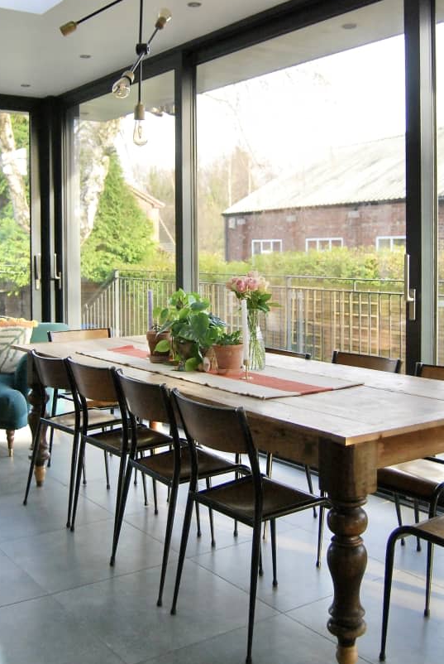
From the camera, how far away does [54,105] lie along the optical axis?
716 centimetres

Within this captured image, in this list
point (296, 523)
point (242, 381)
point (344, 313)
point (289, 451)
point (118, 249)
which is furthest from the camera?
point (118, 249)

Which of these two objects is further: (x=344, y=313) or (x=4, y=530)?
(x=344, y=313)

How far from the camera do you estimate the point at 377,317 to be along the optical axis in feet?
13.7

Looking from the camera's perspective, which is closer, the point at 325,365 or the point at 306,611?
the point at 306,611

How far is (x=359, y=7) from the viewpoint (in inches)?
161

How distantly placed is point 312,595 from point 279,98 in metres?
3.05

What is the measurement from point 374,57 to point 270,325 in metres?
1.77

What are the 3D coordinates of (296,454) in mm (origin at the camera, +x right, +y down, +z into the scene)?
(244, 398, 2537)

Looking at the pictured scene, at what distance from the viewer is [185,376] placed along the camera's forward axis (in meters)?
3.28

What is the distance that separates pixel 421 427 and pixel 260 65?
325cm

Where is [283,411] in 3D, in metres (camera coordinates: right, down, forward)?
(0.20, 0.26, 2.56)

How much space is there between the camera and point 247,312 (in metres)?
3.23

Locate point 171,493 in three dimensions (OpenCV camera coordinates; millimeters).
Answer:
(-197, 621, 3007)

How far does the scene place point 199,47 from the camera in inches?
209

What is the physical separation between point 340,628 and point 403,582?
743mm

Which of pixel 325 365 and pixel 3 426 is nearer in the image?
pixel 325 365

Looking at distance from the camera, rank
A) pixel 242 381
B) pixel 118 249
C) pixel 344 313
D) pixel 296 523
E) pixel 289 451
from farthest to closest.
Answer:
pixel 118 249
pixel 344 313
pixel 296 523
pixel 242 381
pixel 289 451

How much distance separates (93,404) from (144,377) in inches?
48.9

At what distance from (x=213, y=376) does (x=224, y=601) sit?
891 mm

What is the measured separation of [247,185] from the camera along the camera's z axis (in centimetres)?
505

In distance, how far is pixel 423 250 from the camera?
12.6 feet

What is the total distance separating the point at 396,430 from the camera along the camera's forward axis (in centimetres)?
231
